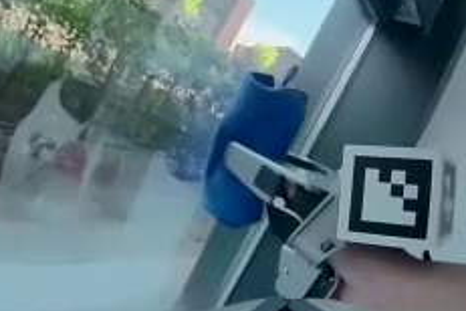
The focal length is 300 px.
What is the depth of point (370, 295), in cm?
21.4
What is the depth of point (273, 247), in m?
0.446
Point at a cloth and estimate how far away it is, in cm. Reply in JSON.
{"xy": [253, 142], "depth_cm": 27.0}
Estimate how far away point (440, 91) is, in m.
0.388
